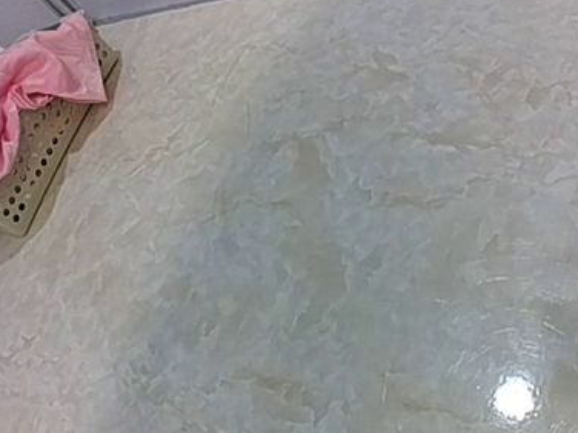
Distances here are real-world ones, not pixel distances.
As the crow flies, point column 372, row 142 to point column 478, row 83 is nine centimetres.
As the crow flies, point column 428, row 76 to point column 131, row 260 is twenty-nine centimetres.
As the crow flies, point column 105, row 111 to point column 162, row 251 is twenty-six centimetres.
Point column 162, row 251 is farther from the camera than point column 478, row 83 by eight centimetres.
By my estimate, point column 131, row 260 is forty-five centimetres from the camera.
